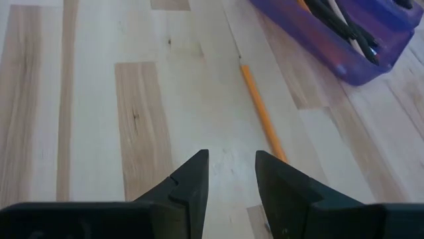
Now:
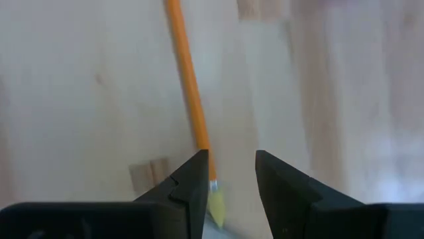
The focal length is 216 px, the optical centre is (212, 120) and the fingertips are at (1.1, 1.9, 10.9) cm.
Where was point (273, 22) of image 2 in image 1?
[318, 108]
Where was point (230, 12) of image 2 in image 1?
[291, 107]
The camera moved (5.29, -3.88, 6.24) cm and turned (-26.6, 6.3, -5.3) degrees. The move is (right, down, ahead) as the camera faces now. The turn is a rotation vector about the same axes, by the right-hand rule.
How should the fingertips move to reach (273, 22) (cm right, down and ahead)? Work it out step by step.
In image 1: (318, 108)
Lens distortion: small
Corrected for the turn = (318, 108) rotated by (26.6, -6.3, 5.3) degrees = (307, 11)
Parallax in x = 307 - 273 = 34 px
Pixels from centre = 307 - 212 = 95 px
Depth = (focal length × move right - pixels from centre × move ahead) / parallax = (216 × 5.29 - 95 × 6.24) / 34 = (1142.64 - 592.8) / 34 = 549.84 / 34 = 16.2 cm
Right of the camera = (x - centre x) × depth / focal length = (273 - 212) × 16.2 / 216 = 4.6 cm
Down from the camera = (y - centre y) × depth / focal length = (22 - 120) × 16.2 / 216 = -7.3 cm
Offset = (right, down, depth) - fingertips = (4.6, -7.3, 16.2) - (1.1, 1.9, 10.9) = (3.5, -9.2, 5.3) cm
Between the fingers? no
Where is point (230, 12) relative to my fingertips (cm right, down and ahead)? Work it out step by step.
In image 1: (291, 107)
Lens distortion: small
Corrected for the turn = (291, 107) rotated by (26.6, -6.3, 5.3) degrees = (280, 6)
Parallax in x = 280 - 230 = 50 px
Pixels from centre = 280 - 212 = 68 px
Depth = (focal length × move right - pixels from centre × move ahead) / parallax = (216 × 5.29 - 68 × 6.24) / 50 = (1142.64 - 424.32) / 50 = 718.32 / 50 = 14.4 cm
Right of the camera = (x - centre x) × depth / focal length = (230 - 212) × 14.4 / 216 = 1.2 cm
Down from the camera = (y - centre y) × depth / focal length = (12 - 120) × 14.4 / 216 = -7.2 cm
Offset = (right, down, depth) - fingertips = (1.2, -7.2, 14.4) - (1.1, 1.9, 10.9) = (0.1, -9.1, 3.5) cm
Between the fingers? no
